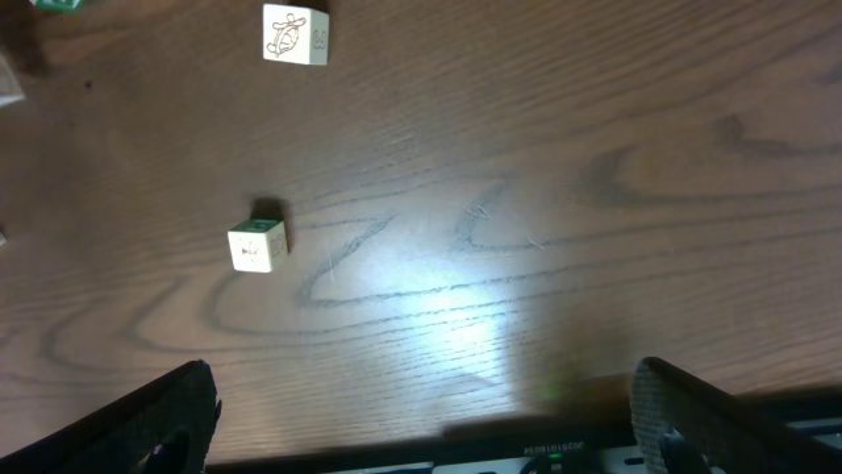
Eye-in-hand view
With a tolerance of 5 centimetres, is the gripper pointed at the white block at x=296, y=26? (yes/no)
No.
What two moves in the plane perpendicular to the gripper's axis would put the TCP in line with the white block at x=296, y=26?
Left: 0.070 metres, then up: 0.078 metres.
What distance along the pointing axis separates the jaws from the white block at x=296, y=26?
0.199 metres.
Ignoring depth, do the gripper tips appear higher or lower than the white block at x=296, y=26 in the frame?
Lower.
